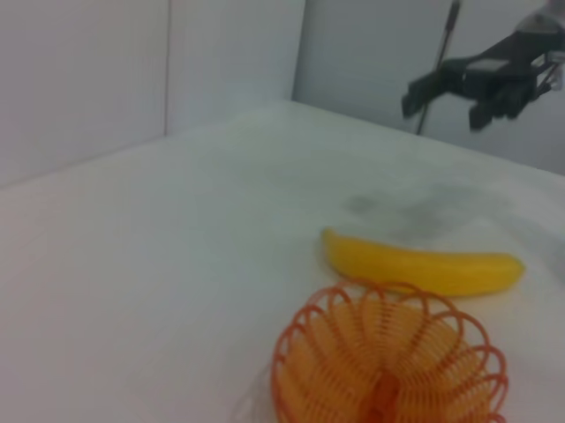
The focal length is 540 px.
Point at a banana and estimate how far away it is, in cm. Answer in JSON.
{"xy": [444, 273], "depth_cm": 45.3}
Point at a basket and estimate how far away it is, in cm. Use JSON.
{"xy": [367, 354], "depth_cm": 36.3}
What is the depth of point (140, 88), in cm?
63.3
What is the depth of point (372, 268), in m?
0.45
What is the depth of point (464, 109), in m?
0.87
